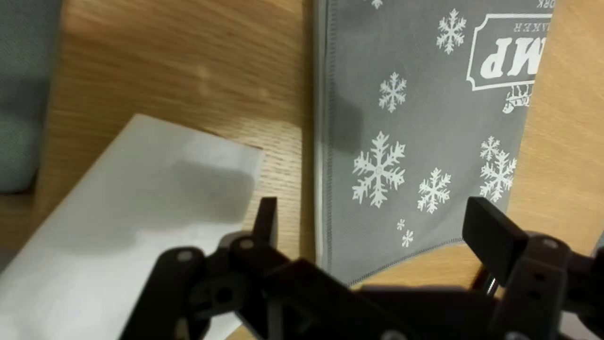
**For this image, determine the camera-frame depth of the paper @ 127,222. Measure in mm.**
142mm

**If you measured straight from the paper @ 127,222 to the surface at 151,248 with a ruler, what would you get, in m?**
0.017m

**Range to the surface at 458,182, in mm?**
235mm

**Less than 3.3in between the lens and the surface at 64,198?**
no

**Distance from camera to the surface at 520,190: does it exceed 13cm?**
yes

